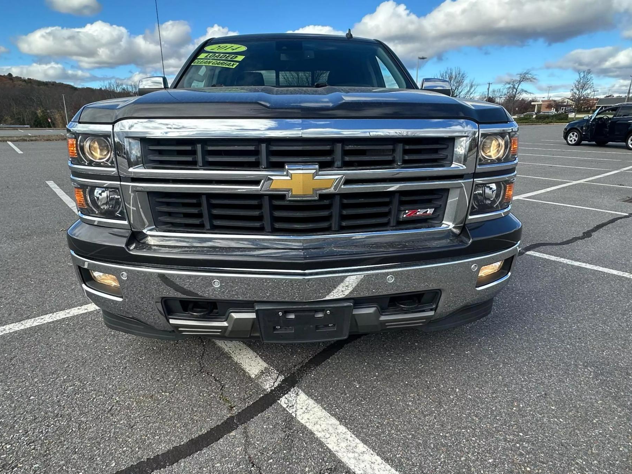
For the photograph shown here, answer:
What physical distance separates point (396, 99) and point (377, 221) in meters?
0.59

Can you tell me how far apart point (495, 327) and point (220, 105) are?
227cm

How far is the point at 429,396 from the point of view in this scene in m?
2.13

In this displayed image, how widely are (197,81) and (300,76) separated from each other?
0.80 metres

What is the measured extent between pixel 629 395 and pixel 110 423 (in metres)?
2.61

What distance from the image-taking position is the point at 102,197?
195 centimetres

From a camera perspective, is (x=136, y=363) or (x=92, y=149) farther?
(x=136, y=363)

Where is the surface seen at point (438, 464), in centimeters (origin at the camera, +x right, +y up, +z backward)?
(52, -96, -174)

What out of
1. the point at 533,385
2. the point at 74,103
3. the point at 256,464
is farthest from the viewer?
the point at 74,103

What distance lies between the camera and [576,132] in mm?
16822

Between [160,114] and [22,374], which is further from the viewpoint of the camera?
[22,374]

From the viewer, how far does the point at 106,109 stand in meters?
1.89

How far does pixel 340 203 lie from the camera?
1.90 meters

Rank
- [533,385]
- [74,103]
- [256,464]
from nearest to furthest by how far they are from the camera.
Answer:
[256,464]
[533,385]
[74,103]

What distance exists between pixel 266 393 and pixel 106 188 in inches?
50.5

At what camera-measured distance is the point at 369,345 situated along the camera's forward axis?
100 inches

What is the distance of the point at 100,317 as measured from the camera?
2959 mm

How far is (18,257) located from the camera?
13.4 ft

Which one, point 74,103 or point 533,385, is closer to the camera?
point 533,385

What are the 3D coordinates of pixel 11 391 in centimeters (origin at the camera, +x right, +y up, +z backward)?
(-159, -80, -217)

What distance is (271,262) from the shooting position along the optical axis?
1.80 meters

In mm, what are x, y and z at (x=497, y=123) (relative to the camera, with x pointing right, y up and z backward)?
(907, 564, -2019)

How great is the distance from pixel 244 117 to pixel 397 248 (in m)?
0.91
